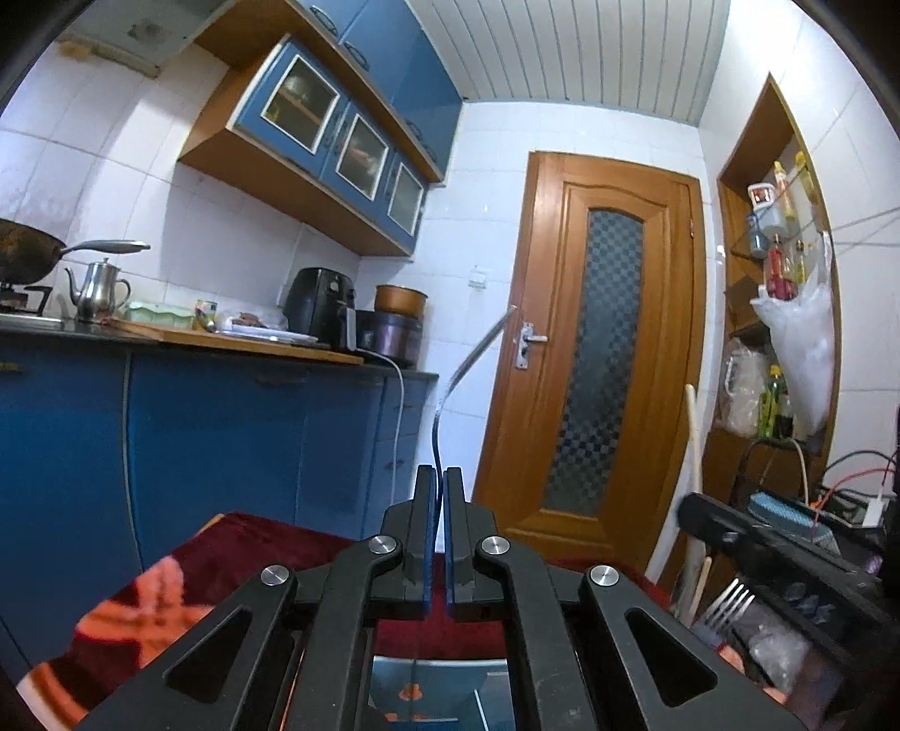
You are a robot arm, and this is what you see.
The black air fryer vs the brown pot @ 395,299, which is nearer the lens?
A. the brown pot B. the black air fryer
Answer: B. the black air fryer
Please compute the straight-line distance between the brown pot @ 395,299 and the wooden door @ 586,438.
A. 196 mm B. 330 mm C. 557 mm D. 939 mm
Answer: D. 939 mm
